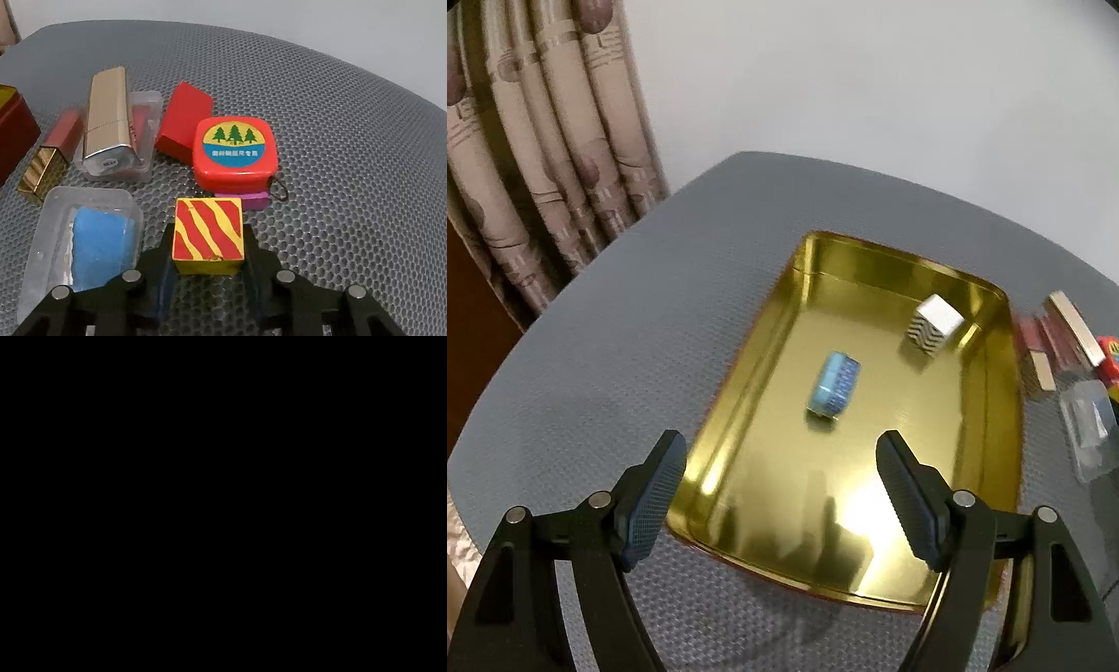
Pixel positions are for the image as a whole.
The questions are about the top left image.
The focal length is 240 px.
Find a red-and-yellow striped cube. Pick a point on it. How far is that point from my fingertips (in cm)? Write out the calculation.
Where the fingertips would meet: pixel (217, 225), depth ≈ 12.9 cm
Red-and-yellow striped cube: pixel (207, 234), depth ≈ 9.7 cm
Forward = object depth - fingertip depth = 9.7 - 12.9 = -3.2 cm
Right of the fingertips ≈ -0.4 cm
Down from the fingertips ≈ -0.5 cm
Total distance = √(forward² + right² + down²) = √((-3.2)² + (-0.4)² + (-0.5)²) = 3.3 cm
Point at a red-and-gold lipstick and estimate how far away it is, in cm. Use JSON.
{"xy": [50, 156], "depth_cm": 17.3}
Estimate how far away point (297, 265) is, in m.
0.15
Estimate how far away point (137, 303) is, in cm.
6.4
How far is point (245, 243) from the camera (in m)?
0.10
